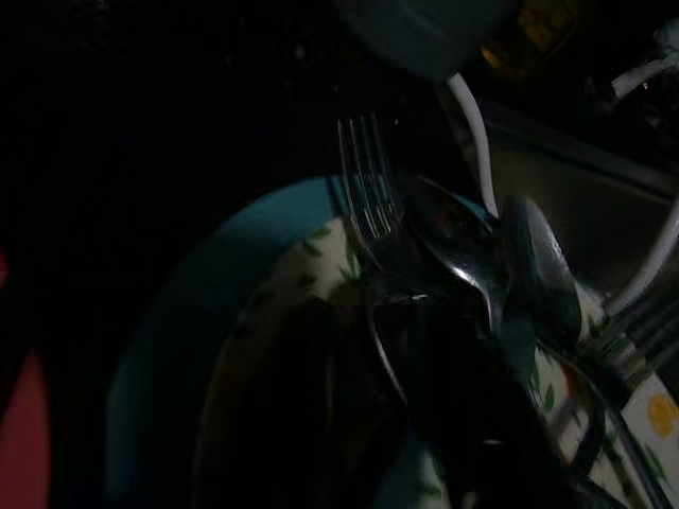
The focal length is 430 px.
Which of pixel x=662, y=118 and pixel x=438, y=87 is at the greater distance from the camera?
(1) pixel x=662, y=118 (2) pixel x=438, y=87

(1) pixel x=662, y=118

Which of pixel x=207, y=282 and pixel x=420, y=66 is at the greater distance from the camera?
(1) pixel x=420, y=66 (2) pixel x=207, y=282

(1) pixel x=420, y=66

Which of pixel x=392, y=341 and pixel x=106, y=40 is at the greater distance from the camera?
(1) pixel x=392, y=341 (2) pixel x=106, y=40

(2) pixel x=106, y=40

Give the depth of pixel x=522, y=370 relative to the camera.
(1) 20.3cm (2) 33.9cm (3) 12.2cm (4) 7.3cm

(3) 12.2cm

